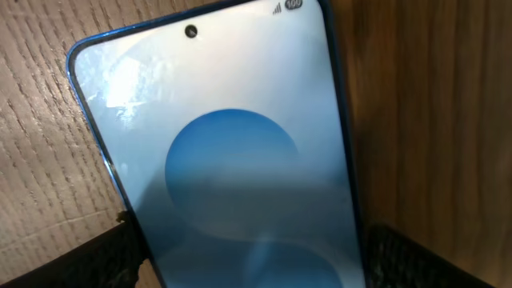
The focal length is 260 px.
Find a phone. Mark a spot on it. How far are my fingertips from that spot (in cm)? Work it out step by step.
Where the fingertips would meet: pixel (255, 236), depth ≈ 9.5 cm
Phone: pixel (209, 87), depth ≈ 7.5 cm
Ahead = object depth − fingertip depth = 7.5 − 9.5 = -2.0 cm
Right of the fingertips ≈ -1.3 cm
Down from the fingertips ≈ -5.0 cm
Distance = √(ahead² + right² + down²) = √((-2.0)² + (-1.3)² + (-5.0)²) = 5.5 cm
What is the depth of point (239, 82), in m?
0.074
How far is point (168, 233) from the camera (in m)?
0.089
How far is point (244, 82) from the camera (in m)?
0.074
